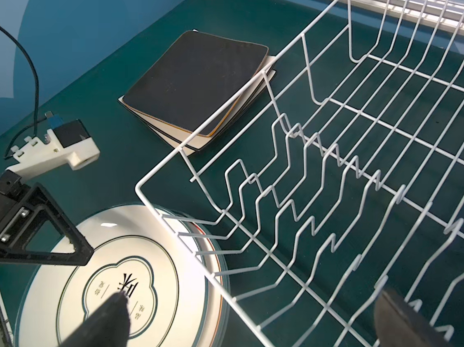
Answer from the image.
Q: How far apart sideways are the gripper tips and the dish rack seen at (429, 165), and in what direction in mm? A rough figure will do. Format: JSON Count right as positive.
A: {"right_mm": 227}
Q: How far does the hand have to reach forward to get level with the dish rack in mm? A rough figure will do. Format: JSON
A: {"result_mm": 228}
